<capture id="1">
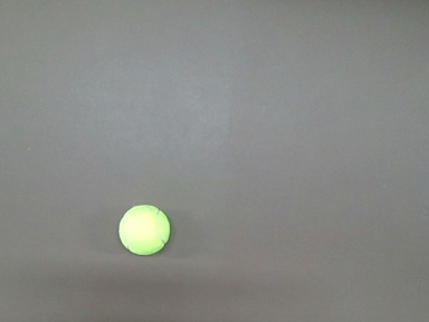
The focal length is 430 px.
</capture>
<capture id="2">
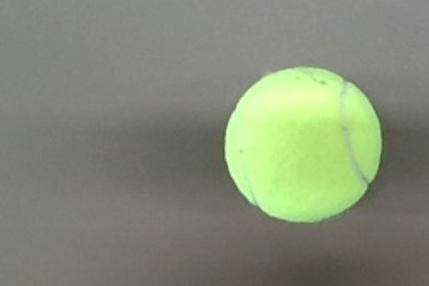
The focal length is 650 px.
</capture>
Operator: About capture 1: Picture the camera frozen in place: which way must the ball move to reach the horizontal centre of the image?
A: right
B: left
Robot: A
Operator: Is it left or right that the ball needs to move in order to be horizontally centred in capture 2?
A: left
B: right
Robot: A
